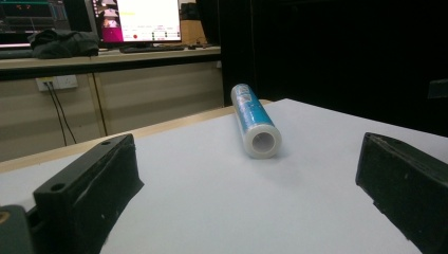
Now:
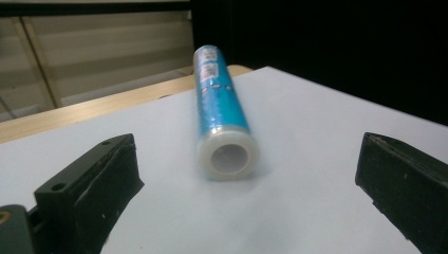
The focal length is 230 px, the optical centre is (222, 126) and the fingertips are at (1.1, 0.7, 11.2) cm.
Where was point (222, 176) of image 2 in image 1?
[258, 155]
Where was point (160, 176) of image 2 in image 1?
[218, 157]
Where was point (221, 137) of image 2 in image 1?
[257, 128]
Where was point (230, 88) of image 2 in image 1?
[261, 106]
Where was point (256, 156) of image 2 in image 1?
[279, 141]
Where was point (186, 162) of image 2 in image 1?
[234, 150]
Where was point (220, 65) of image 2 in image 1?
[252, 95]
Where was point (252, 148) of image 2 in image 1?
[276, 135]
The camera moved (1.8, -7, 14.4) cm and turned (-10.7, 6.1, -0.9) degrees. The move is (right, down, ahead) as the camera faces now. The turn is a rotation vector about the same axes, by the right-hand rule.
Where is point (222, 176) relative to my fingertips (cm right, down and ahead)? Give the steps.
Match in image 1: (258, 155)
Lens distortion: small
Without the rotation = (258, 155) rotated by (10.7, -6.1, 0.9) degrees = (233, 112)
Parallax in y = 112 - 176 = -64 px
Pixels from centre = 112 - 126 = -14 px
Depth = (focal length × move down - pixels from centre × move ahead) / parallax = (230 × (-7) - (-14) × 14.4) / (-64) = (-1610 - (-201.6)) / (-64) = -1408.4 / (-64) = 22.0 cm
Right of the camera = (x - centre x) × depth / focal length = (222 - 222) × 22.0 / 230 = 0.0 cm
Down from the camera = (y - centre y) × depth / focal length = (176 - 126) × 22.0 / 230 = 4.8 cm
Offset = (right, down, depth) - fingertips = (0.0, 4.8, 22.0) - (1.1, 0.7, 11.2) = (-1.1, 4.1, 10.8) cm
Would the fingertips close on that exact spot? no
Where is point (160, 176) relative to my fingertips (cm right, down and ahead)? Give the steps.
Match in image 1: (218, 157)
Lens distortion: small
Without the rotation = (218, 157) rotated by (10.7, -6.1, 0.9) degrees = (193, 114)
Parallax in y = 114 - 176 = -62 px
Pixels from centre = 114 - 126 = -12 px
Depth = (focal length × move down - pixels from centre × move ahead) / parallax = (230 × (-7) - (-12) × 14.4) / (-62) = (-1610 - (-172.8)) / (-62) = -1437.2 / (-62) = 23.2 cm
Right of the camera ≈ -6.4 cm
Down from the camera ≈ 5.0 cm
Offset = (right, down, depth) - fingertips = (-6.4, 5.0, 23.2) - (1.1, 0.7, 11.2) = (-7.5, 4.3, 12.0) cm
Would the fingertips close on that exact spot? no
